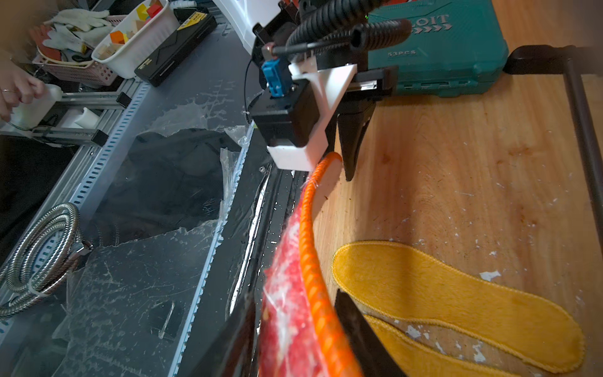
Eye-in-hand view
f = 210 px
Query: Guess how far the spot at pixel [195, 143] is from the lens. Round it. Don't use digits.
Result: Forty-three centimetres.
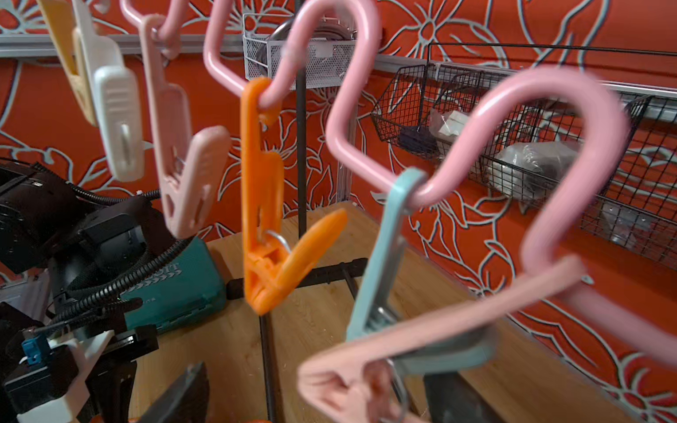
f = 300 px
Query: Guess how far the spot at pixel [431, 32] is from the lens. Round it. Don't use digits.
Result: Sixty-two centimetres.
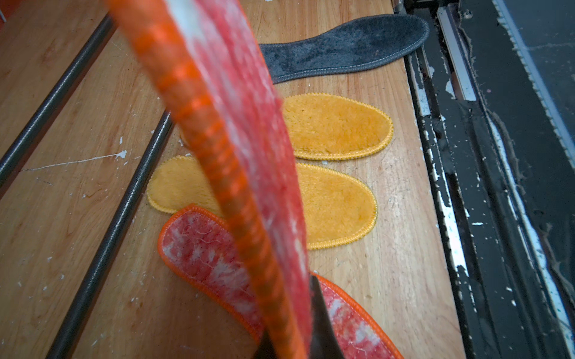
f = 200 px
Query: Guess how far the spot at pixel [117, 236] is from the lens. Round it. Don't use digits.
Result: Twenty-one centimetres.
